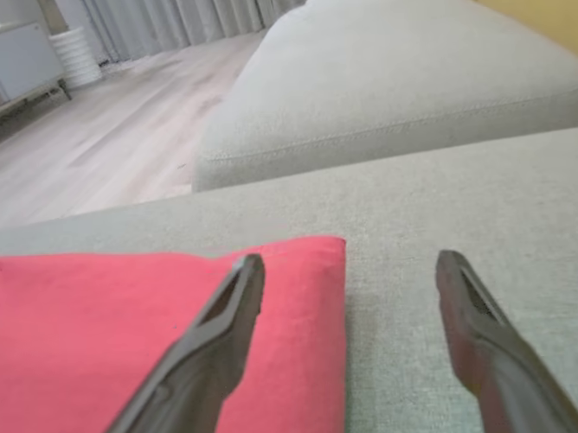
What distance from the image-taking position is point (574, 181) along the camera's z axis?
243 mm

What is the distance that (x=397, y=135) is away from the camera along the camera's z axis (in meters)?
0.50

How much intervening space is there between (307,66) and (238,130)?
18.9 cm

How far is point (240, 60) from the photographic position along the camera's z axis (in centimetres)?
269.4

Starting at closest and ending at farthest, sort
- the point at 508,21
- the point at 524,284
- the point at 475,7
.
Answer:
the point at 524,284
the point at 508,21
the point at 475,7

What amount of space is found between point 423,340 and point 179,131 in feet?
5.73

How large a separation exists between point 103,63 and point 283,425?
13.919ft

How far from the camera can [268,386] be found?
0.468 ft

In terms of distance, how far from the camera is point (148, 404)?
6.9 centimetres

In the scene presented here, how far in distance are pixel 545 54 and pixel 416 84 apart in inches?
7.12

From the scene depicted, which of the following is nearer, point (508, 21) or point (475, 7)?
point (508, 21)

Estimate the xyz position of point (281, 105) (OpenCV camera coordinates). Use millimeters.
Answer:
(-8, -149, 579)

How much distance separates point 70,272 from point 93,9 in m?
4.10

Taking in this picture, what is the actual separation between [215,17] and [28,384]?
379.3 centimetres

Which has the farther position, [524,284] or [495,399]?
[524,284]

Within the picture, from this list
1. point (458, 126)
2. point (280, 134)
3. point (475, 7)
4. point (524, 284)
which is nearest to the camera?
point (524, 284)

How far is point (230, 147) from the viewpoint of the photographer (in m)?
0.56

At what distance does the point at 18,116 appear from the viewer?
9.458 ft

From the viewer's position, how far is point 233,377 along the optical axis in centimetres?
8.5

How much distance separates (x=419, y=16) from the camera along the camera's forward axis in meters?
0.79

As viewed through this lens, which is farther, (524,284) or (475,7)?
(475,7)

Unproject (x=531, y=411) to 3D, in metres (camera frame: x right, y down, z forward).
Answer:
(0.037, 0.030, 0.060)

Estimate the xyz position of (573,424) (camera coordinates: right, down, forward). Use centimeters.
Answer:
(4.2, 3.1, 5.6)
